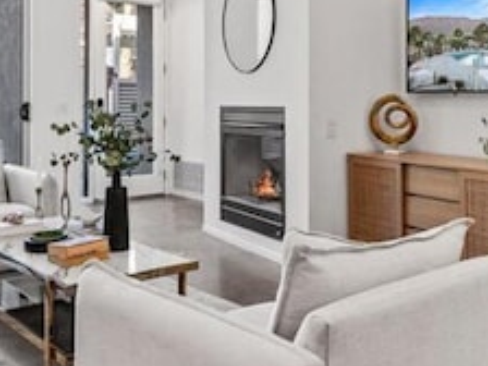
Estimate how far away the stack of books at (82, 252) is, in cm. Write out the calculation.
Edge pixels: (47, 257), (109, 245)
Physical size ≈ 25.9 cm
Size in pixels = √((109 − 47)² + (257 − 245)²) = 63 px
Focal length ≈ 660 px
Depth = focal length × physical size / size in pixels = 660 × 25.9 / 63 = 271.3 cm
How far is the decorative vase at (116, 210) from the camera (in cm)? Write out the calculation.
Edge pixels: (116, 169), (116, 251)
Physical size ≈ 39.2 cm
Size in pixels = 251 − 169 = 82 px
Depth = focal length × physical size / size in pixels = 660 × 39.2 / 82 = 315.5 cm
